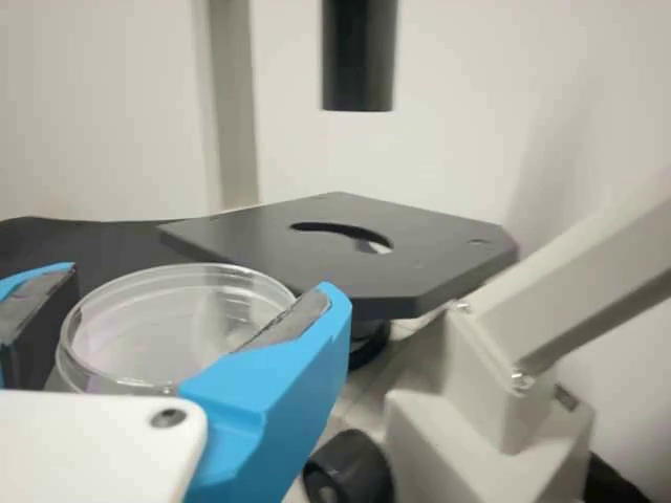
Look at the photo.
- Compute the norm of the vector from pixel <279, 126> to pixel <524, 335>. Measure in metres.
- 0.490 m
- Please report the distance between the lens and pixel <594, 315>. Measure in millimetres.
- 172 mm
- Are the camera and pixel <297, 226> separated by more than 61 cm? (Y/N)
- N
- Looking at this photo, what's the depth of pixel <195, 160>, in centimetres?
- 103.2 cm
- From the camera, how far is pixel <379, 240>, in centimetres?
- 29.6 cm
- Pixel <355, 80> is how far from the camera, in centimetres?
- 25.3 cm
